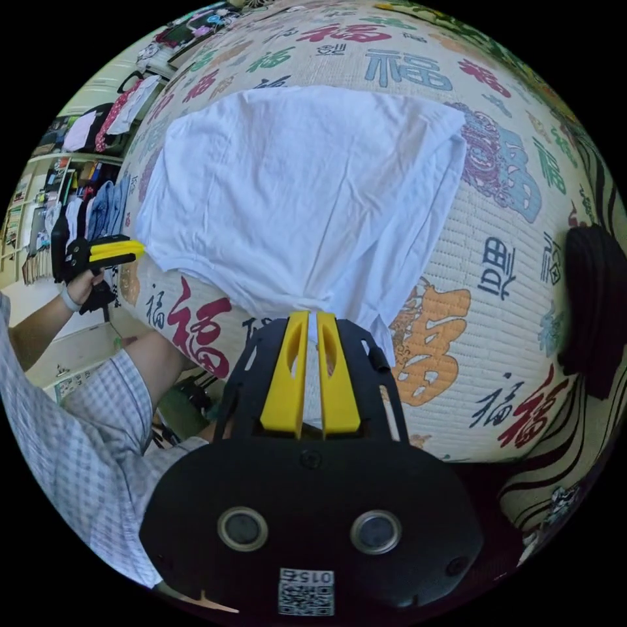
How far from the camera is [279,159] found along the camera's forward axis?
0.182 metres

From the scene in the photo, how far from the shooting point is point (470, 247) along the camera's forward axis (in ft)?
0.488

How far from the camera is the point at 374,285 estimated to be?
0.183 metres

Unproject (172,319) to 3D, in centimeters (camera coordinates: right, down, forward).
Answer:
(-28.6, 0.0, 31.6)

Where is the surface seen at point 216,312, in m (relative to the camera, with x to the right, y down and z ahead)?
(-0.153, -0.012, 0.276)

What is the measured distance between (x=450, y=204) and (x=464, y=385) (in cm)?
22.5

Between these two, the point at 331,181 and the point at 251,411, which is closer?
the point at 251,411

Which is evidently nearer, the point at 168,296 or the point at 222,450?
the point at 222,450

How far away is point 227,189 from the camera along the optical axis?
214mm

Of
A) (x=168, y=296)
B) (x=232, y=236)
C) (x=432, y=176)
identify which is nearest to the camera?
(x=432, y=176)

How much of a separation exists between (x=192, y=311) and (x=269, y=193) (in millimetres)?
235

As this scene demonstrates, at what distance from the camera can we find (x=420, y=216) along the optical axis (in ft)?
0.516

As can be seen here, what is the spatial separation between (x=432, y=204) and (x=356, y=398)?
207mm

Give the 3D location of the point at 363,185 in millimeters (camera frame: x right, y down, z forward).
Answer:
(57, -147, 166)

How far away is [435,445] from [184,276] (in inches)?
20.87

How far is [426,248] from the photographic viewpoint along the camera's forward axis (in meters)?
0.165

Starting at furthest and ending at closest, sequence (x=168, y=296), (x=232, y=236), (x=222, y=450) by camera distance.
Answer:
(x=168, y=296) > (x=232, y=236) > (x=222, y=450)

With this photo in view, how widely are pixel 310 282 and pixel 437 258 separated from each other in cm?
14.5

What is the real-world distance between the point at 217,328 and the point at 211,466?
276 mm

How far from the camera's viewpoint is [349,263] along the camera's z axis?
0.189 meters

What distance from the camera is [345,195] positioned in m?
0.174

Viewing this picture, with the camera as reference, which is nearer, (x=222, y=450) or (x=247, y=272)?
(x=222, y=450)

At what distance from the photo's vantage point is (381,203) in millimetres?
165
